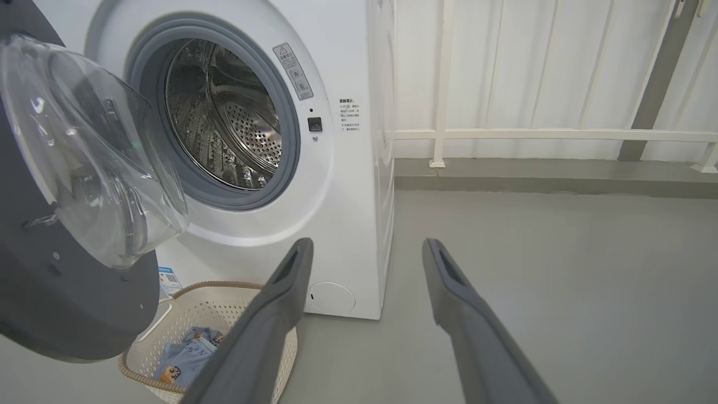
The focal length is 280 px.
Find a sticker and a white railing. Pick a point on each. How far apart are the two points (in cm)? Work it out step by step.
Sticker: at (282, 51), depth: about 39.3 cm
White railing: at (442, 133), depth: about 117.8 cm
Gap in the image plane: about 47.2 cm
Depth gap = 117.8 - 39.3 = 78.5 cm
Straight-line distance = sqrt(gap in the image plane^2 + depth gap^2) = sqrt(47.2^2 + 78.5^2) = 91.6 cm
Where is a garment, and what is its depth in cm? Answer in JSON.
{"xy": [185, 357], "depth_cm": 50.2}
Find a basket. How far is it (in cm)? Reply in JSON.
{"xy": [208, 304], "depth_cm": 61.0}
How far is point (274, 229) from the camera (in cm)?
55.5
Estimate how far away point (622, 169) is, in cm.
111.8
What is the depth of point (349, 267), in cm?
54.4
